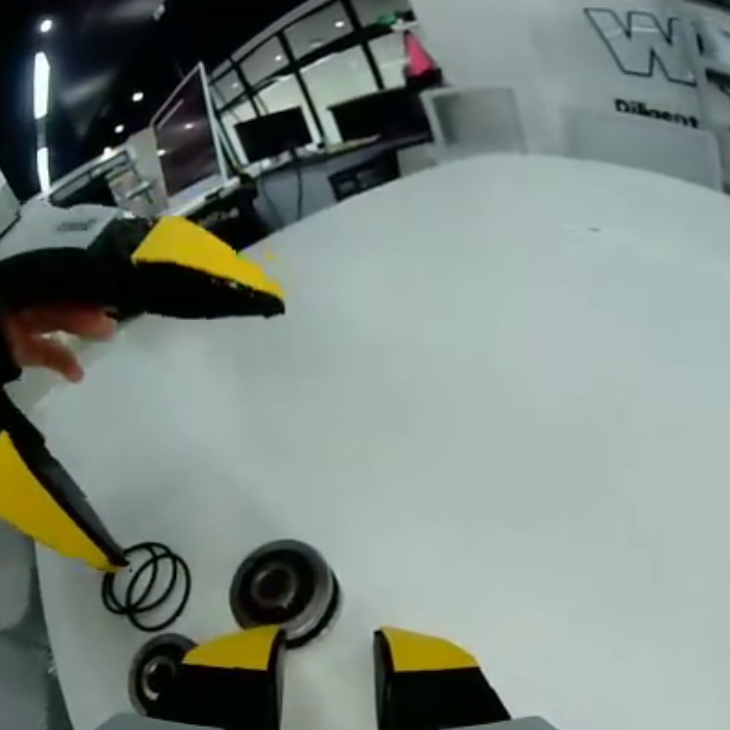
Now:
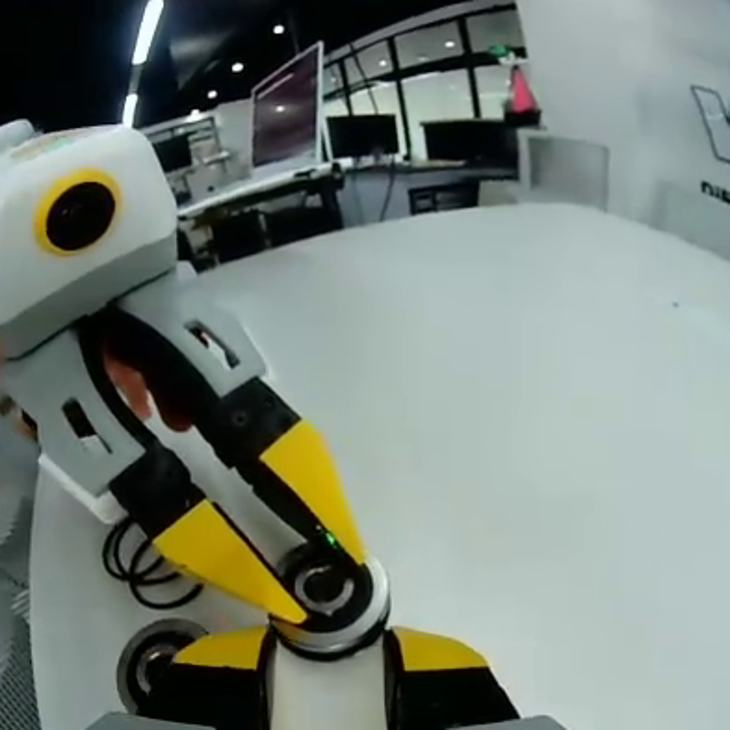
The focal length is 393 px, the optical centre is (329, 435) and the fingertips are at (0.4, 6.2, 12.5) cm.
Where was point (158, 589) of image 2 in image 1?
[152, 613]
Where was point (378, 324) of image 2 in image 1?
[305, 324]
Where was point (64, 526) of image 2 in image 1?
[67, 585]
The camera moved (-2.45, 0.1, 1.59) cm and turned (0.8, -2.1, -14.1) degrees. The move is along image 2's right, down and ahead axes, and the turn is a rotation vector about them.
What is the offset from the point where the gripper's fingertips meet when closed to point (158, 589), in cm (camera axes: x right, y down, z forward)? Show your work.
In image 1: (152, 613)
Lens distortion: too large to triangulate
Depth by eye: about 14.8 cm
Right of the camera: about -7.3 cm
Down from the camera: about 6.6 cm
From the fingertips = (right, down, depth) - fingertips = (-7.3, 6.6, 14.8) - (0.4, 6.2, 12.5) = (-7.7, 0.4, 2.3) cm
Between the fingers? no
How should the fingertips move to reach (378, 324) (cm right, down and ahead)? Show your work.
In image 1: (305, 324)
Lens distortion: small
Without the rotation = (305, 324) rotated by (-0.8, 2.1, 14.1) degrees = (346, 329)
Parallax in x = 346 - 378 = -32 px
Pixels from centre = 346 - 329 = 17 px
Depth = (focal length * move right - pixels from centre * move ahead) / parallax = (393 * (-2.45) - 17 * 1.59) / (-32) = (-962.85 - 27.03) / (-32) = -989.88 / (-32) = 30.9 cm
Right of the camera: about 3.9 cm
Down from the camera: about -9.1 cm
From the fingertips = (right, down, depth) - fingertips = (3.9, -9.1, 30.9) - (0.4, 6.2, 12.5) = (3.5, -15.3, 18.4) cm
Between the fingers? no
